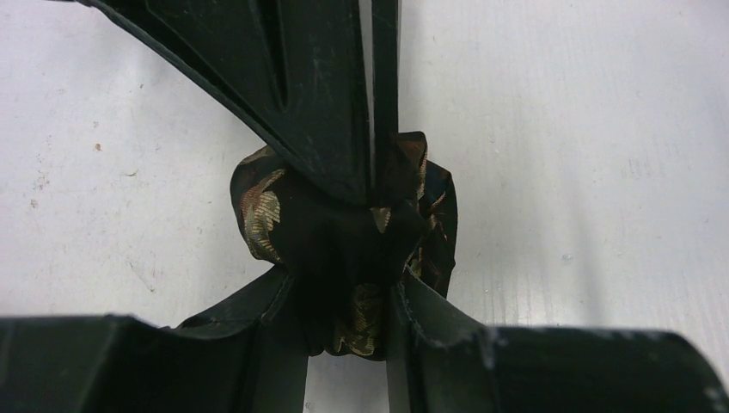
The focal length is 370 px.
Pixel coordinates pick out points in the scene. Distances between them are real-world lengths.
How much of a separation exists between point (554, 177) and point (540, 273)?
0.149 feet

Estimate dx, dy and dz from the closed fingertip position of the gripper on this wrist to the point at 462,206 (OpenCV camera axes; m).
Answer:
(0.052, -0.019, 0.025)

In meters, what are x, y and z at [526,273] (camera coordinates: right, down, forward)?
(0.073, 0.027, 0.164)

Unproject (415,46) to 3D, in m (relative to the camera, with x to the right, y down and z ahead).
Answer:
(0.028, -0.088, 0.198)

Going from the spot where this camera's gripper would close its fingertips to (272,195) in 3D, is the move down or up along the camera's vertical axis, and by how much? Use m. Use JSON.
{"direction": "up", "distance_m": 0.021}

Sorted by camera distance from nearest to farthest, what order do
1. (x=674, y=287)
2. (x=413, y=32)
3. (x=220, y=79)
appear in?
1. (x=220, y=79)
2. (x=674, y=287)
3. (x=413, y=32)

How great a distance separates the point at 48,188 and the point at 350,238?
20.0cm

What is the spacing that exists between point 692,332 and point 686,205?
0.178 ft

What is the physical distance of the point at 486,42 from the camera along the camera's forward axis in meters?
0.194

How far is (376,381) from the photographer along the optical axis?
0.526 ft

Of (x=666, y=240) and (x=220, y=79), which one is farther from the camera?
(x=666, y=240)

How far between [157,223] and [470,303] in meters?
0.160

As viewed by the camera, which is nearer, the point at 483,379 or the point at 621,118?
the point at 483,379

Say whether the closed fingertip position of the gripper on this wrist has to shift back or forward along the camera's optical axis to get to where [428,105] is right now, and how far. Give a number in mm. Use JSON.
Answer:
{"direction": "forward", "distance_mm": 39}

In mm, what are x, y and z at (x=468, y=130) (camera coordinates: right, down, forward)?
(53, -40, 183)

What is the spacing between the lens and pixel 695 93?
17.4 centimetres

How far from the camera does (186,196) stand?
0.193 meters

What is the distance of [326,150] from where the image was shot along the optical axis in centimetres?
9.9

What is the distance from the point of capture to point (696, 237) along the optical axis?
0.159 m

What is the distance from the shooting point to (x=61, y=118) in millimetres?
216

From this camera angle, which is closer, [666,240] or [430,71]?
[666,240]

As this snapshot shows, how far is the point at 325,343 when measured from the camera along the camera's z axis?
0.123 meters

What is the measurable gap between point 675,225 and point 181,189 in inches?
9.26

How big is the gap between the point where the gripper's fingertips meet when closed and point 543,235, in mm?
89

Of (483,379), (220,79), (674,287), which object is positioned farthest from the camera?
(674,287)

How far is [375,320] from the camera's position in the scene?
115 millimetres

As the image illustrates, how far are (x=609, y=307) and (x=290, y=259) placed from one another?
13.8 centimetres
